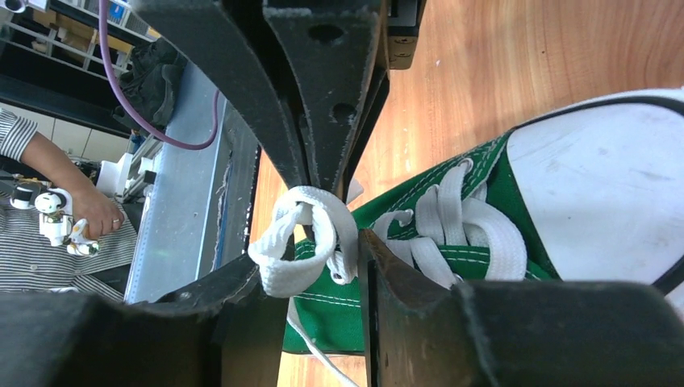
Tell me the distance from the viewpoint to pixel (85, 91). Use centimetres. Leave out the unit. 370.9
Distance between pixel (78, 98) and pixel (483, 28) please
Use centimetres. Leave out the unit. 456.1
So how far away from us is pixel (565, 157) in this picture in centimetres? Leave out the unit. 11.5
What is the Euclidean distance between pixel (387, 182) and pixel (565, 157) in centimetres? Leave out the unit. 12.8
